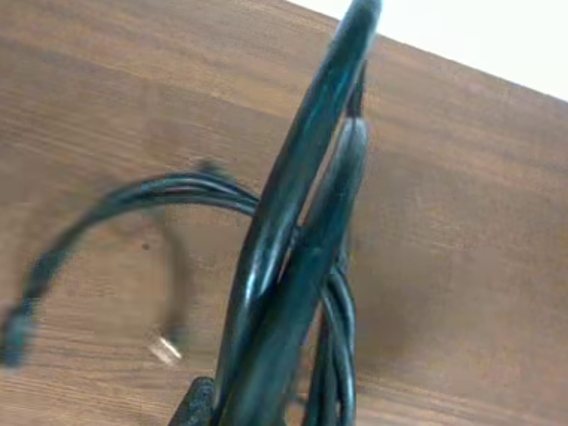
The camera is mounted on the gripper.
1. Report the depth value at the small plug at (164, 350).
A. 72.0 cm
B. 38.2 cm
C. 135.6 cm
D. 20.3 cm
B. 38.2 cm
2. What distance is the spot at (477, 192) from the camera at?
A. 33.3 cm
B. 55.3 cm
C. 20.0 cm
B. 55.3 cm
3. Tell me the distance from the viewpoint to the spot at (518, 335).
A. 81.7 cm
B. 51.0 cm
B. 51.0 cm
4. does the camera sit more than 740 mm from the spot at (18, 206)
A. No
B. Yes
A. No
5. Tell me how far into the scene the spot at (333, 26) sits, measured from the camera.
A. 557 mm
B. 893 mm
A. 557 mm
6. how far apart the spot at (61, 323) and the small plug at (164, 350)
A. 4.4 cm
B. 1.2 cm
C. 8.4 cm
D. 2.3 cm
C. 8.4 cm
